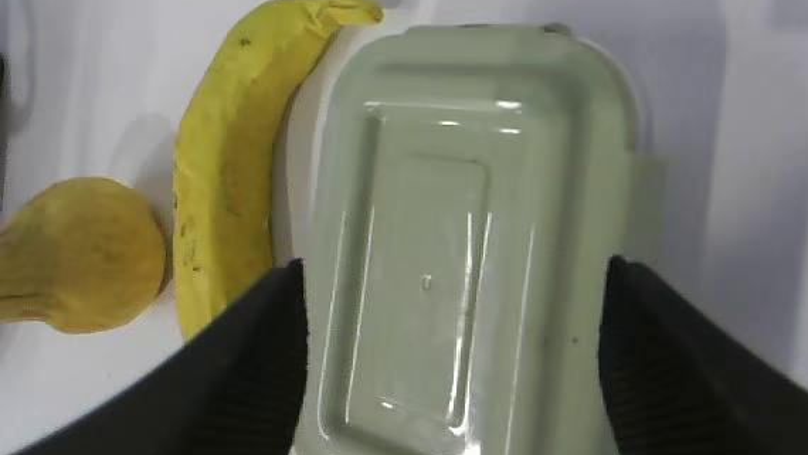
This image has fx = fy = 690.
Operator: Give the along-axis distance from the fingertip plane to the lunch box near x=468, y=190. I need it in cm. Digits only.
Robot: 6.3
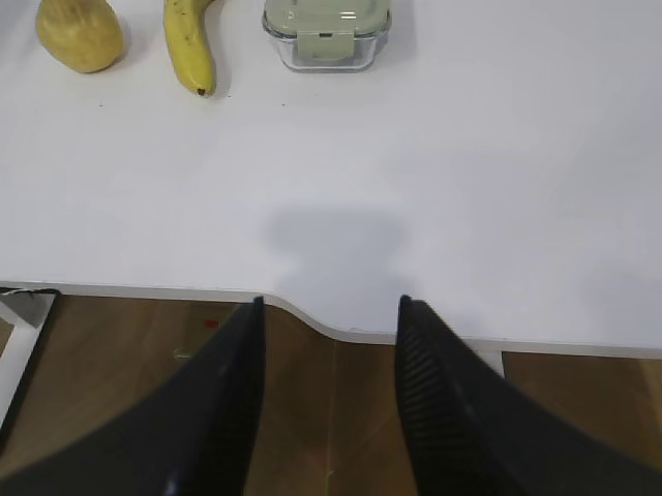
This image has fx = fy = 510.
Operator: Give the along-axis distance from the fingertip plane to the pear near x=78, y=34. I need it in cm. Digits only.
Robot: 36.2
